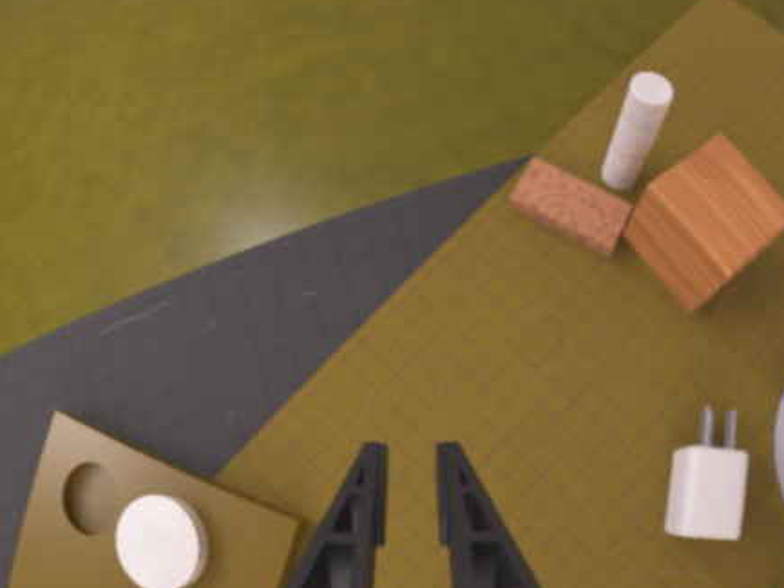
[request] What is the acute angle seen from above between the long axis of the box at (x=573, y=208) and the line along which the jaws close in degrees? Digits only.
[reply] 31
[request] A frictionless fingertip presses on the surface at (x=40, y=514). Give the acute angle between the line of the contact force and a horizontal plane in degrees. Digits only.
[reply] 90
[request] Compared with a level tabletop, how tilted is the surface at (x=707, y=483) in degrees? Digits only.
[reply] 1
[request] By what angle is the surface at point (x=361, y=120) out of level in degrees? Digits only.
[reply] 0
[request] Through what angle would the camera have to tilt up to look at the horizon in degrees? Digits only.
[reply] 68
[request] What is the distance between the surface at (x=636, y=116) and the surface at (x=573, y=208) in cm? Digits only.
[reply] 5.7
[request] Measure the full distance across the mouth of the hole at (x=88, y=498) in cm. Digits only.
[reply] 3.7
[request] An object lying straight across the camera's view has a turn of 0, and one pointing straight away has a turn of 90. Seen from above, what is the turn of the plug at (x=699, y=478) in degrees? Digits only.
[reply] 79
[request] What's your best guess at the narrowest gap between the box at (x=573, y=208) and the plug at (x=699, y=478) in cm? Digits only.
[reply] 8.3
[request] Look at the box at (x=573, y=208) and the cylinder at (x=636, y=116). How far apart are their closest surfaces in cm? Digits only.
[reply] 0.9
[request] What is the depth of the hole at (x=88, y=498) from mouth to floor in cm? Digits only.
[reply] 0.8
